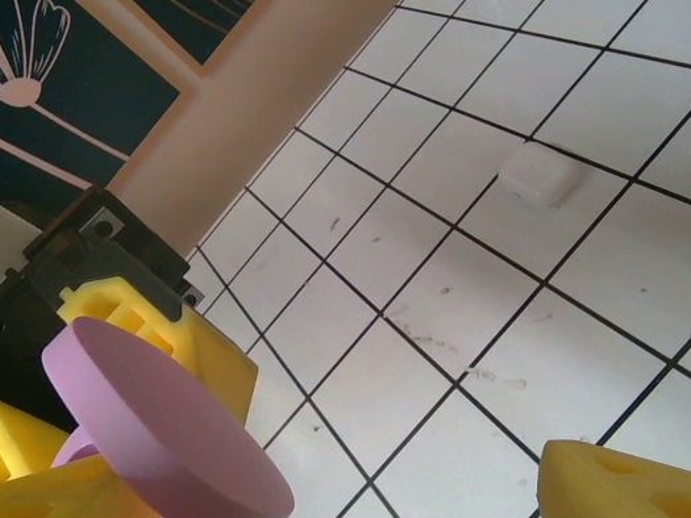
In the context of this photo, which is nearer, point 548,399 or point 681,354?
point 681,354

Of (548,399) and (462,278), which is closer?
(548,399)

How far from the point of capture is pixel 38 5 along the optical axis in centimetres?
54.5

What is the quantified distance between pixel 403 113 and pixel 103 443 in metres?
0.536

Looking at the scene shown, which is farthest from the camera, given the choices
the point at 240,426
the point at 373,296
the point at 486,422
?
the point at 373,296

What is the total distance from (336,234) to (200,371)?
416mm

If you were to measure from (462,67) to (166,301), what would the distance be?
490 mm

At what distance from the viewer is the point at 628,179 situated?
389 mm

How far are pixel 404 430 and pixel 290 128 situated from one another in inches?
17.12

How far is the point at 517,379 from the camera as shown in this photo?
0.365 meters

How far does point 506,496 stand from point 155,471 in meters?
0.318

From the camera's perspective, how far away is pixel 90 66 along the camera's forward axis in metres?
0.593

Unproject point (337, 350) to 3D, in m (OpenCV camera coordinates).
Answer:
(-0.007, 0.083, 0.469)

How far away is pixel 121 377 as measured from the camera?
0.082 m

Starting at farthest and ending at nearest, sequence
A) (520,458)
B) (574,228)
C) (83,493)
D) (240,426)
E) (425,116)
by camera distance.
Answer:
(425,116) > (574,228) > (520,458) > (240,426) > (83,493)

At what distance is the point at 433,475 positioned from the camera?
1.203ft

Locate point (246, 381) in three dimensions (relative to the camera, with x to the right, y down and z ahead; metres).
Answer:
(-0.028, 0.035, 0.146)

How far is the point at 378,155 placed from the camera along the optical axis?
0.560 metres

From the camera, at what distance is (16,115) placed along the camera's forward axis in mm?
573

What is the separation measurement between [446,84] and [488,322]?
276 mm

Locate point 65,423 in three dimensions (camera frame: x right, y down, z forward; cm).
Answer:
(-9.0, 5.3, 16.2)

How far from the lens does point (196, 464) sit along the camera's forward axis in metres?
0.076

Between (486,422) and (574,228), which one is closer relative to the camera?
(486,422)
